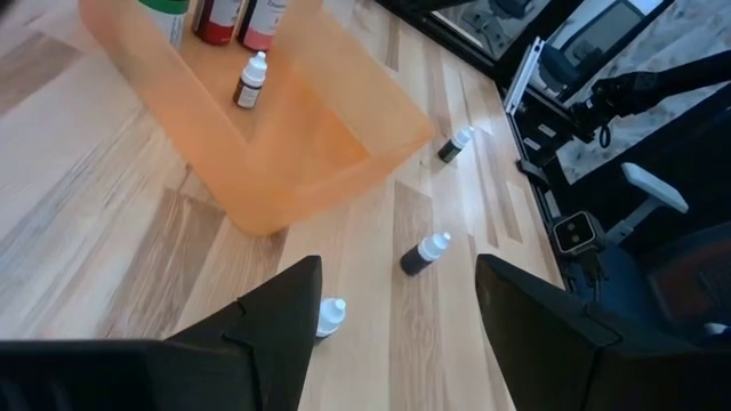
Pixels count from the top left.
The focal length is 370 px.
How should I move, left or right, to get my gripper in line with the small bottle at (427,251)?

right

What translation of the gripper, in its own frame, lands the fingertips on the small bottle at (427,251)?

3.6 cm right, 7.4 cm down, 16.3 cm forward

